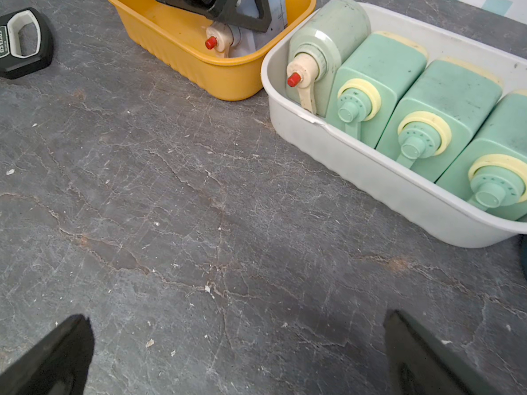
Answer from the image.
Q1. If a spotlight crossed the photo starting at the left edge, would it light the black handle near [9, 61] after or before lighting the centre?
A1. Before.

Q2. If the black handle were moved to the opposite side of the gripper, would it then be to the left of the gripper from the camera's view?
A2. No.

